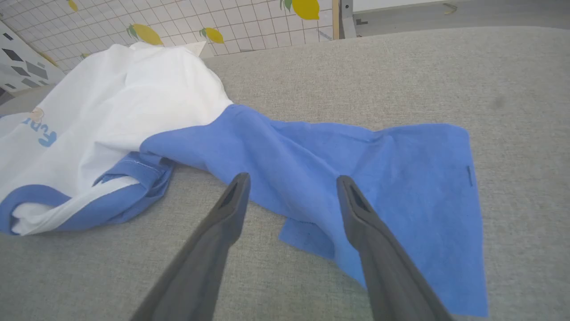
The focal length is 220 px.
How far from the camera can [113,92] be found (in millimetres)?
231

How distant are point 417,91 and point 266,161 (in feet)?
0.516

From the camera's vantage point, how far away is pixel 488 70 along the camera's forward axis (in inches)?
8.25

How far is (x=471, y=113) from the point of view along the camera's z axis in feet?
0.599

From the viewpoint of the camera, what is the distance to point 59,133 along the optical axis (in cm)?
21.5

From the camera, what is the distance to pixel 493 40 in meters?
0.236

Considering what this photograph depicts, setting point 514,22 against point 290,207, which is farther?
point 514,22

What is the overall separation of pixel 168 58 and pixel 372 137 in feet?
0.778

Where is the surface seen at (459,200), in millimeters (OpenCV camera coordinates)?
(112, 26, 139)

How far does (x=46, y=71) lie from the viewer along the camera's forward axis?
101.0 centimetres

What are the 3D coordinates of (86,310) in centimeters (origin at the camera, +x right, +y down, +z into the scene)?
(-14.8, 11.1, 15.4)

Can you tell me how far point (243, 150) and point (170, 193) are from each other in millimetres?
74

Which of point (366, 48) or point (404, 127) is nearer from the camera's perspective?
point (404, 127)

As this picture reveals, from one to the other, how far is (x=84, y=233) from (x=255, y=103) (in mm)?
198

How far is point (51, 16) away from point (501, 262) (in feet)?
4.399

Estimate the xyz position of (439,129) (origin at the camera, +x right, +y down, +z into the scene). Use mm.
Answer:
(116, -23, 163)

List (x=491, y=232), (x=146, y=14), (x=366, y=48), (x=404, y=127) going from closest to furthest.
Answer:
(x=491, y=232)
(x=404, y=127)
(x=366, y=48)
(x=146, y=14)

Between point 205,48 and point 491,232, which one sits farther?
point 205,48

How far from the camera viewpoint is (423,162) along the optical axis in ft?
0.501

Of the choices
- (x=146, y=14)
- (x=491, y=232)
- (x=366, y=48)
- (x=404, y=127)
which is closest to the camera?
(x=491, y=232)

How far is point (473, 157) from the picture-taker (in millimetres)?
161

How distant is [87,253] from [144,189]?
0.074 metres

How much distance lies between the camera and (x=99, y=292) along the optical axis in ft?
0.519
